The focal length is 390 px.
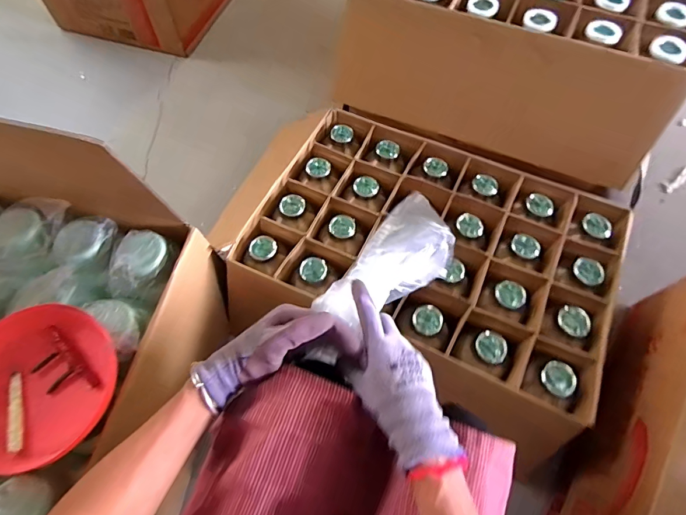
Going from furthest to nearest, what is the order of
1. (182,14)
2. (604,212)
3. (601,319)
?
1. (182,14)
2. (604,212)
3. (601,319)

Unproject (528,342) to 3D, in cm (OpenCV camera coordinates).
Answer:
(32.4, 14.9, 70.9)

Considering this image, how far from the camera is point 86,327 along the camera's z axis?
23.09 inches

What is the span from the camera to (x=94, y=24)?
1.130 metres

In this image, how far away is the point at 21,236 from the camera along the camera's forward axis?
657 mm

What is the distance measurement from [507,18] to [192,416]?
0.879m

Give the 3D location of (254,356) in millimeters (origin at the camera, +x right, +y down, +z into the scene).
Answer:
(-87, 97, 382)

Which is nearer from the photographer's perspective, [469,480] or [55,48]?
[469,480]

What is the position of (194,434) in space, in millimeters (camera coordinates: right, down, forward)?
(-146, 174, 380)

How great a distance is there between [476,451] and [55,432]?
56.2cm

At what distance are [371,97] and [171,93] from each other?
61.5 centimetres

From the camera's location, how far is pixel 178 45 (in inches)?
45.28

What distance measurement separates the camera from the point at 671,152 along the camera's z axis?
4.261 ft

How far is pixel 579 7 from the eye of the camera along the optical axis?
796mm

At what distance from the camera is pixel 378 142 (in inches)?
35.62

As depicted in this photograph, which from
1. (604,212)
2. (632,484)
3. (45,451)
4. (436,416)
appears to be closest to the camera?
(436,416)

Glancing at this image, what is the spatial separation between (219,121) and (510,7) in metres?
0.761

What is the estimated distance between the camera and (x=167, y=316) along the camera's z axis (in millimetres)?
617

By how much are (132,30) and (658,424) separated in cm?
154.7

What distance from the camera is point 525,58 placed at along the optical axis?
782 mm

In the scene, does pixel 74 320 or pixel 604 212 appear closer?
pixel 74 320

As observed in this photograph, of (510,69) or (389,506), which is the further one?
(510,69)

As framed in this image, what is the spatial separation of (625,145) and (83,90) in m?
1.471
